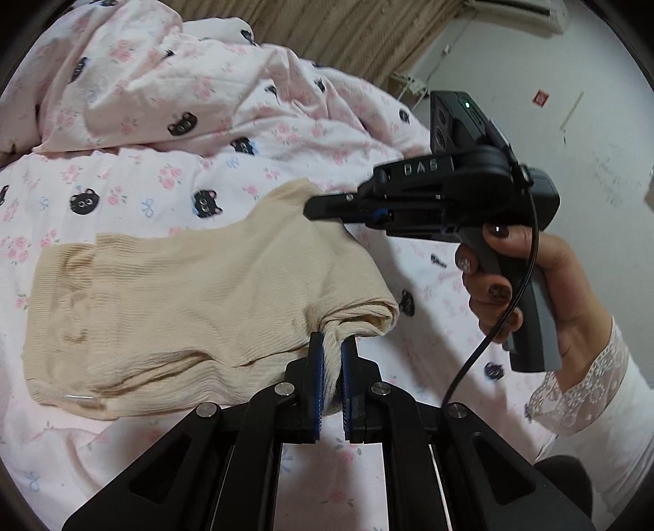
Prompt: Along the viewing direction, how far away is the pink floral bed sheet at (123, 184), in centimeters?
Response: The pink floral bed sheet at (123, 184) sits about 16.2 cm away.

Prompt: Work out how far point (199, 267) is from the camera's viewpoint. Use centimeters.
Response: It's 14.6 cm away.

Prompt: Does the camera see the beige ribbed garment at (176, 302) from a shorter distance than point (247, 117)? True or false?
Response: true

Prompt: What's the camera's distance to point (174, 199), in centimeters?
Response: Point (174, 199) sits about 19.1 cm away.

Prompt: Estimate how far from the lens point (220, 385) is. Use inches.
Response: Around 4.2 in.

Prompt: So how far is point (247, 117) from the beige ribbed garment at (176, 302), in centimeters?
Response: About 23.1 cm, straight-line.

